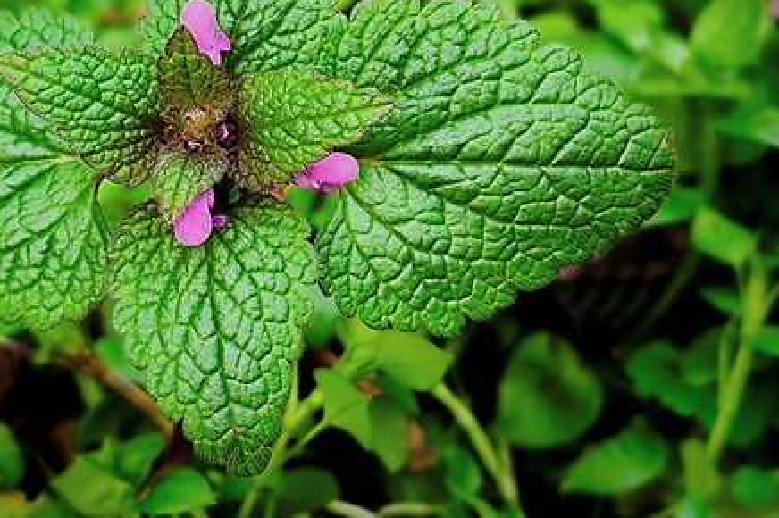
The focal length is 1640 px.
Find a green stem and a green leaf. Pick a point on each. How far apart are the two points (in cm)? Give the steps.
Green stem: at (742, 358), depth: about 12.7 cm
Green leaf: at (477, 165), depth: about 10.6 cm
Difference in the image plane: about 2.8 cm
Depth difference = 12.7 - 10.6 = 2.1 cm
Straight-line distance = sqrt(difference in the image plane^2 + depth difference^2) = sqrt(2.8^2 + 2.1^2) = 3.5 cm
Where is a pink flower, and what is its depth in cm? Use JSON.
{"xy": [329, 174], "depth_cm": 10.5}
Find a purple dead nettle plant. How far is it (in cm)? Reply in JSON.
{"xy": [224, 161], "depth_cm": 10.7}
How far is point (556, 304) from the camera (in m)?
0.140
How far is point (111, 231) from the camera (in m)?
0.110
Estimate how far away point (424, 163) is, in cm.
10.6
